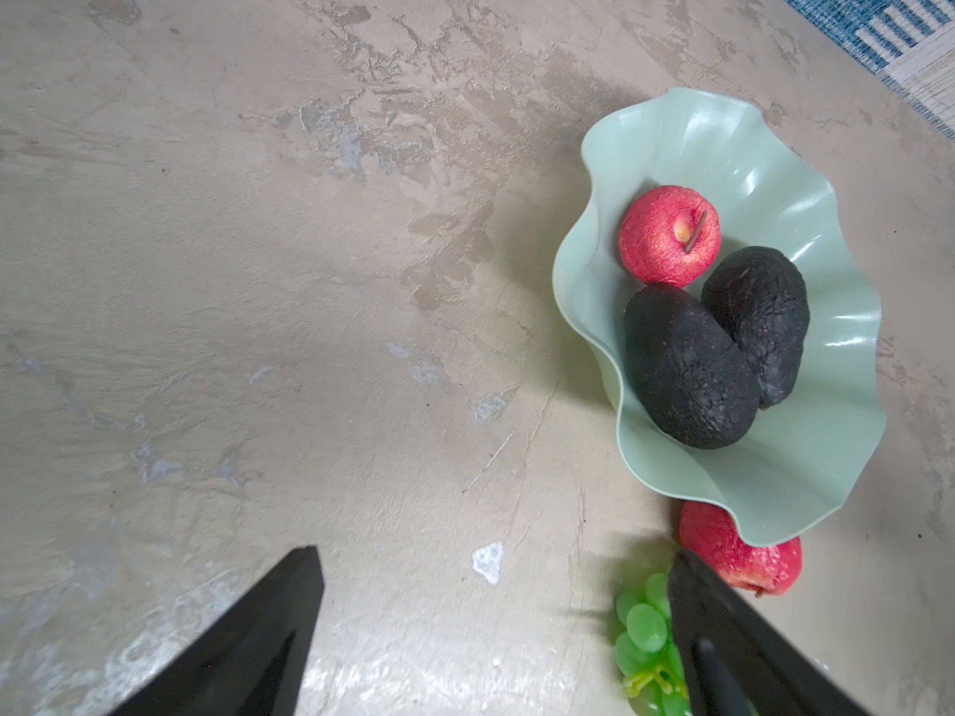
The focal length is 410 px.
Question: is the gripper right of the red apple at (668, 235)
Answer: No.

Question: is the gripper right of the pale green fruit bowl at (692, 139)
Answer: No.

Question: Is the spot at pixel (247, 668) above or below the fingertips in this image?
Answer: Below.

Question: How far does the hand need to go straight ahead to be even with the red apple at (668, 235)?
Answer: 16cm.

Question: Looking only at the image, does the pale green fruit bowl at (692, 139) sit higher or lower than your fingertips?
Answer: Higher.

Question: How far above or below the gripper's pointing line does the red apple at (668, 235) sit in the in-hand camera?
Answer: 4cm up.

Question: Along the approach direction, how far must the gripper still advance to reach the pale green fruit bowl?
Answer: 20cm.

